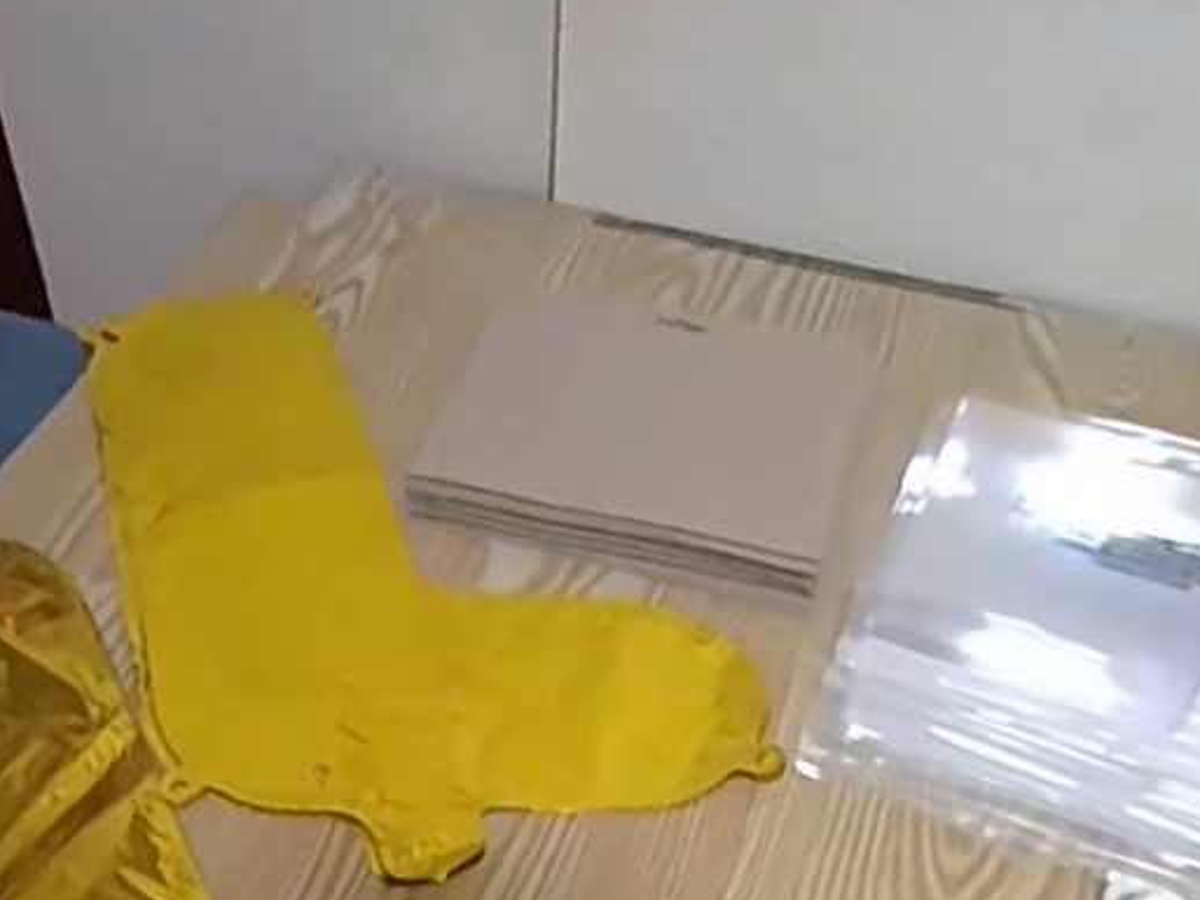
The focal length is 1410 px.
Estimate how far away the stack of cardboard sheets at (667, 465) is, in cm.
67.8
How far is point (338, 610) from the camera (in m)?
0.65
